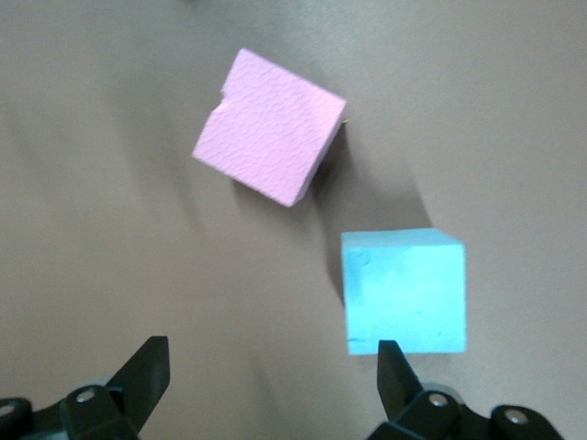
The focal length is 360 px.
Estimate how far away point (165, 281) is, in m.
0.265
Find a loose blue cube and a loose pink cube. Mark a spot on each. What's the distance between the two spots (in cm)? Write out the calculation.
Loose blue cube: pixel (404, 289), depth ≈ 18.4 cm
Loose pink cube: pixel (269, 126), depth ≈ 18.0 cm
Offset across the image ≈ 10.9 cm
Depth offset = 18.4 - 18.0 = 0.4 cm
Total distance = √(offset across the image² + depth offset²) = √(10.9² + 0.4²) = 10.9 cm
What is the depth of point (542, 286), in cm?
23.0
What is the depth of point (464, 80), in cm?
22.1
